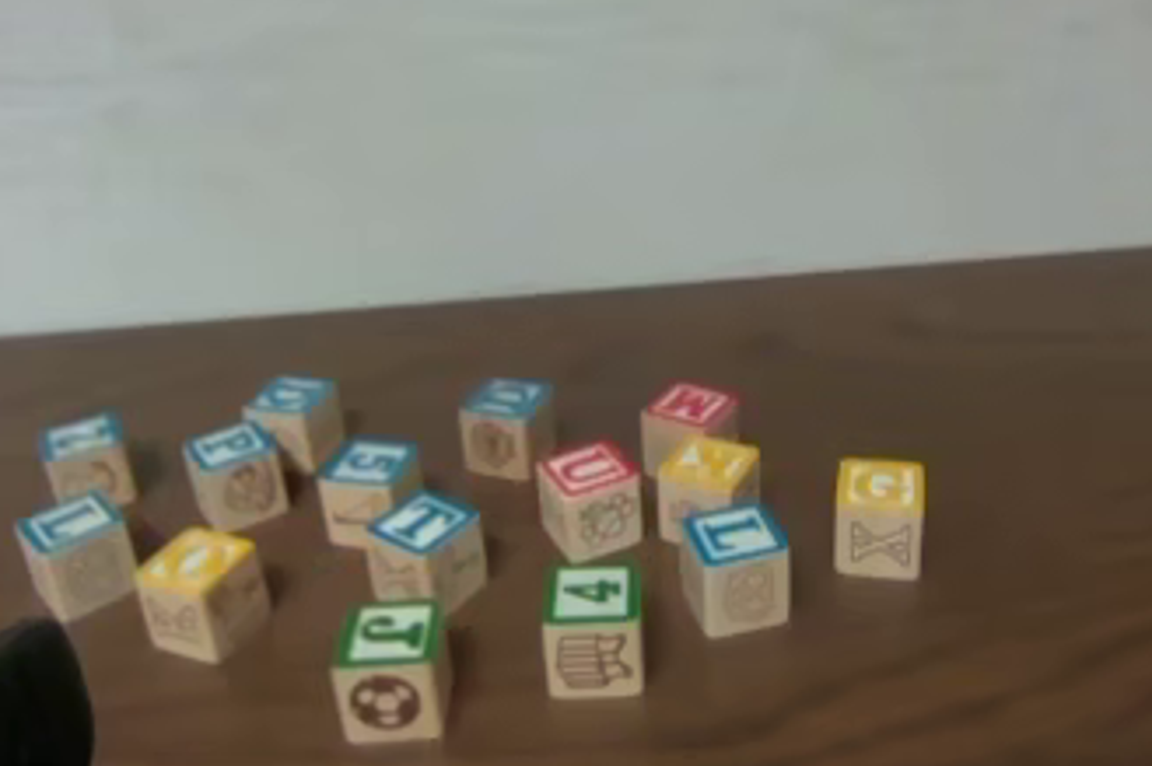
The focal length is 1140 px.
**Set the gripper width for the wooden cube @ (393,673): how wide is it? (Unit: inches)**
The real-world width of the wooden cube @ (393,673) is close to 1.3 in.

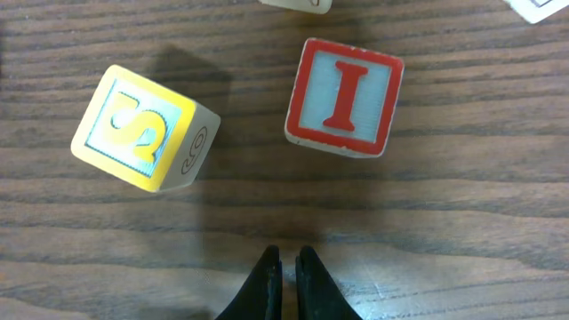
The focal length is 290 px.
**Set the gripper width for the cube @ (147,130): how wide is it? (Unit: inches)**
The real-world width of the cube @ (147,130) is close to 1.6 in.

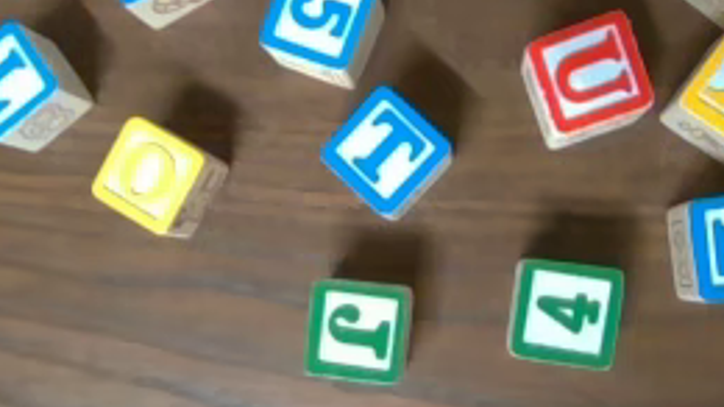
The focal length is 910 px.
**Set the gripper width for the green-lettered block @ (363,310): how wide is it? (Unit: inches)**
The real-world width of the green-lettered block @ (363,310) is close to 1.2 in.

